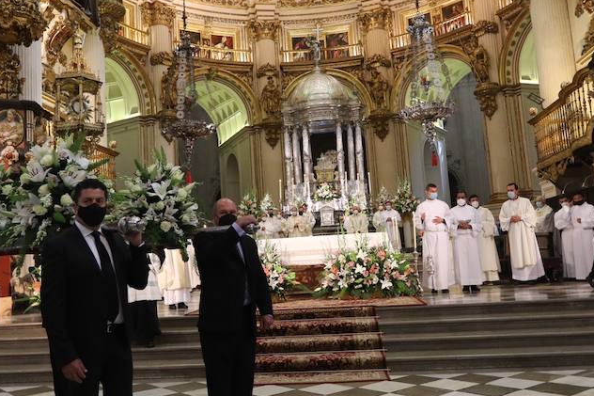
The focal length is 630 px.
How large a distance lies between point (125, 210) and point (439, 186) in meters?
19.5

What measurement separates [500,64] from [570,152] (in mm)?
8275

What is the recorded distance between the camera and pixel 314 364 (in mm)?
6928

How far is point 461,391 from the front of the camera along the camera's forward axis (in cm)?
581

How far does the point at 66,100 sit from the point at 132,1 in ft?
27.0

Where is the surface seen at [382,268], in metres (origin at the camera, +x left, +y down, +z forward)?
(-1.22, 1.01, 9.27)

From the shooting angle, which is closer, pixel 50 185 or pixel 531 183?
pixel 50 185

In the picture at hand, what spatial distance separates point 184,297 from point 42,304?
21.6ft

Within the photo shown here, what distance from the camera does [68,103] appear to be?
1509 cm

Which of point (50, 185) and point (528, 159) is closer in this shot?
point (50, 185)

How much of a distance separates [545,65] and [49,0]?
11633mm

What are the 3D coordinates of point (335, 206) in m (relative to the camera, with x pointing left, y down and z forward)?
(-0.72, 0.15, 12.27)

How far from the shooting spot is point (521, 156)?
67.1 feet

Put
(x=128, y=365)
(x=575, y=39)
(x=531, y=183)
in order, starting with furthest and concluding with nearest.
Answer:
(x=531, y=183) > (x=575, y=39) > (x=128, y=365)

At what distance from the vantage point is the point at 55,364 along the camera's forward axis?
12.4 feet

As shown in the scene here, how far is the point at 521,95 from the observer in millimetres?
20855

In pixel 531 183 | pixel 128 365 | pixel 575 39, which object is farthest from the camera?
pixel 531 183

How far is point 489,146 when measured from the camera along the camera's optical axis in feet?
69.5

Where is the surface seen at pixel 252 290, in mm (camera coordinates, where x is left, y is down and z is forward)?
(343, 684, 4746)

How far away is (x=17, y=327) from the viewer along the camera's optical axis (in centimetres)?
836

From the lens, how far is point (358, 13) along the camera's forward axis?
24.4 m

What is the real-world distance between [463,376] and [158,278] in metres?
4.47
